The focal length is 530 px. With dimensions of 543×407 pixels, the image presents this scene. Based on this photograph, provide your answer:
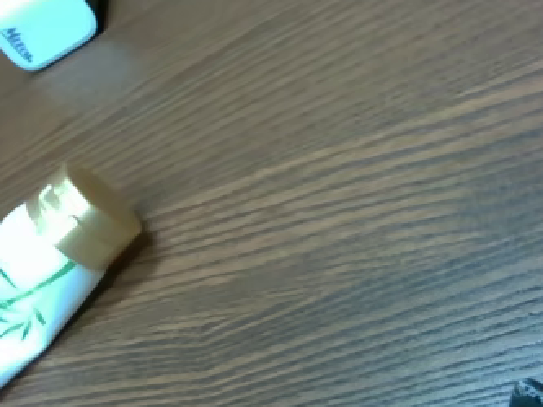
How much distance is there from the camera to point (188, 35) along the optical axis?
36.1 centimetres

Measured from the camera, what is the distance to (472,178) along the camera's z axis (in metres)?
0.20

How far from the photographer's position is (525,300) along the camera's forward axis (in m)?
0.17

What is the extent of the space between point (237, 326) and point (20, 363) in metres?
0.12

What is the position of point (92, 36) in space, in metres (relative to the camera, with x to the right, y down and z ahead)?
(-0.150, -0.140, 0.437)

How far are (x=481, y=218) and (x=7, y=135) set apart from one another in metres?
0.37

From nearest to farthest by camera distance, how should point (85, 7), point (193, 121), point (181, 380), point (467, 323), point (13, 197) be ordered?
1. point (467, 323)
2. point (181, 380)
3. point (193, 121)
4. point (13, 197)
5. point (85, 7)

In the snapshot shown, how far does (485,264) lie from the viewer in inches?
7.04

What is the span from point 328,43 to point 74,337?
199mm

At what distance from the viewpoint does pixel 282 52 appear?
299 millimetres

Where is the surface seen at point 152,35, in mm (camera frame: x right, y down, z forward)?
(-88, -125, 389)

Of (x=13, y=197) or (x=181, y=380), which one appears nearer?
(x=181, y=380)

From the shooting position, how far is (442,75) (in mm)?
234

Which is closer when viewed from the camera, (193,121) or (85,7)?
(193,121)

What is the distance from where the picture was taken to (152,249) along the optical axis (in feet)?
0.85

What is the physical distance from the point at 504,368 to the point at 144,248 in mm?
170

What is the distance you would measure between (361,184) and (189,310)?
0.09 metres

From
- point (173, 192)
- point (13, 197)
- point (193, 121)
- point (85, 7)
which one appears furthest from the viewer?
point (85, 7)

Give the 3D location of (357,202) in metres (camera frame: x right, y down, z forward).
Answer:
(0.035, 0.000, 0.217)

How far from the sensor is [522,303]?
0.17 meters

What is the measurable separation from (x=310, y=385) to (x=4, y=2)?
15.44 inches

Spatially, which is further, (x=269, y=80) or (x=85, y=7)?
(x=85, y=7)

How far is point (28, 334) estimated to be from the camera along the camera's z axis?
0.24m
